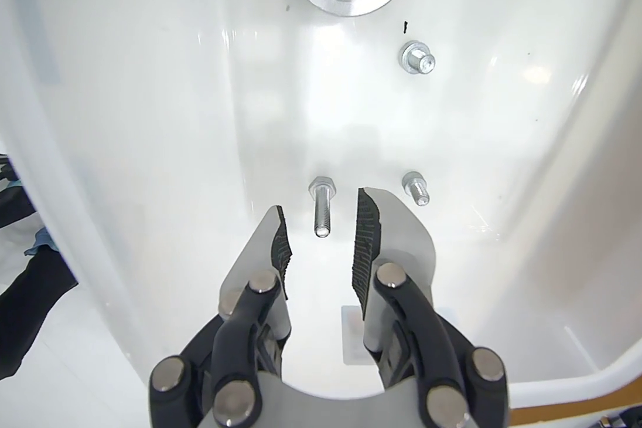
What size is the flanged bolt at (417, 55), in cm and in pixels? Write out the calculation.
True size ~ 1.4 cm
Edge pixels: (417, 41), (417, 74)
Size in pixels = 74 - 41 = 33 px
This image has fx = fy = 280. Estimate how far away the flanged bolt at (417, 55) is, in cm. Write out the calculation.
Depth = focal length * true size / size in pixels = 280 * 1.4 / 33 = 11.9 cm
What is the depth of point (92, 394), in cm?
186.6
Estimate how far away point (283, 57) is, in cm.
12.2
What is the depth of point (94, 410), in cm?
202.8
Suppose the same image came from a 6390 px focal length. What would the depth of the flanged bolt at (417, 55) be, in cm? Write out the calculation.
Depth = focal length * true size / size in pixels = 6390 * 1.4 / 33 = 271.1 cm
